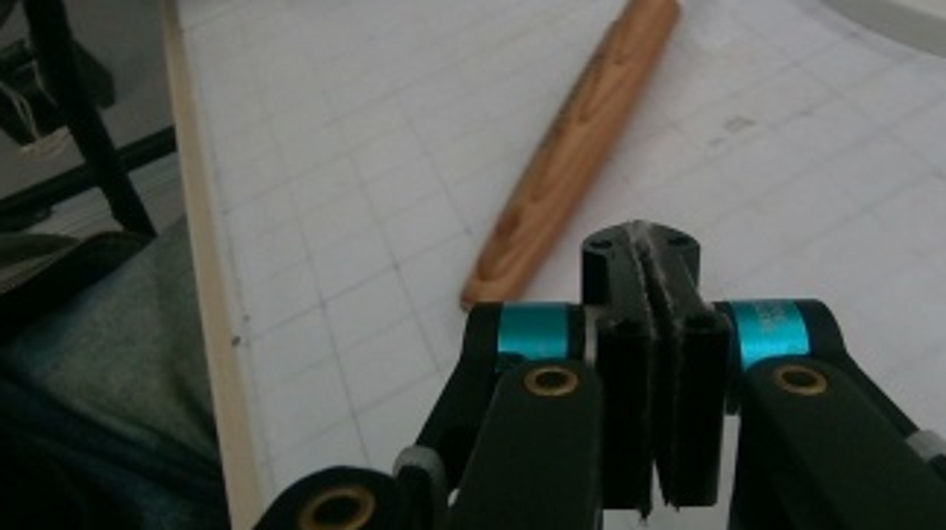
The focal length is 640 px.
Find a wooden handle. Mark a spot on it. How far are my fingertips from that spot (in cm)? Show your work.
Where the fingertips would meet: pixel (618, 291), depth ≈ 11.2 cm
Wooden handle: pixel (587, 130), depth ≈ 17.9 cm
Forward = object depth - fingertip depth = 17.9 - 11.2 = 6.7 cm
Right of the fingertips ≈ -0.4 cm
Down from the fingertips ≈ -4.1 cm
Total distance = √(forward² + right² + down²) = √(6.7² + (-0.4)² + (-4.1)²) = 7.9 cm
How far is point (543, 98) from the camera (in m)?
0.220
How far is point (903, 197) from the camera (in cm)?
16.9
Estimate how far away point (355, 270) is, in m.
0.190
